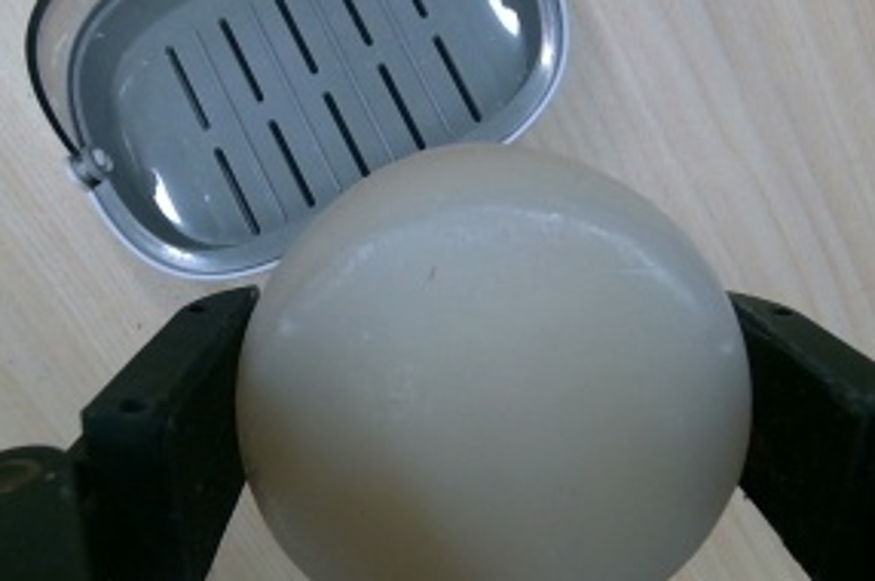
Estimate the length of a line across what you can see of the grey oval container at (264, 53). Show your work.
Real size ~ 15.8 cm
Edge pixels: (41, 100), (546, 100)
Size in the image = 546 - 41 = 505 px
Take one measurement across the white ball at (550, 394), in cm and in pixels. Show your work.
Real size ~ 6.2 cm
Edge pixels: (240, 394), (748, 394)
Size in the image = 748 - 240 = 508 px
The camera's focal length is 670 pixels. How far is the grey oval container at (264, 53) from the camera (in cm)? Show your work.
Depth = focal length * real size / size in the image = 670 * 15.8 / 505 = 21.0 cm
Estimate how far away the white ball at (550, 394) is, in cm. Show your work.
Depth = focal length * real size / size in the image = 670 * 6.2 / 508 = 8.2 cm
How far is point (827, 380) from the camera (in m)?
0.073
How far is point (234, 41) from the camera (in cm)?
20.4
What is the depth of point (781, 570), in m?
0.260
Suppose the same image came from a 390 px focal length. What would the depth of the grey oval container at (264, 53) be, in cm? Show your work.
Depth = focal length * real size / size in the image = 390 * 15.8 / 505 = 12.2 cm
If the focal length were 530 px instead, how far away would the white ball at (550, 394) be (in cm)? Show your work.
Depth = focal length * real size / size in the image = 530 * 6.2 / 508 = 6.5 cm
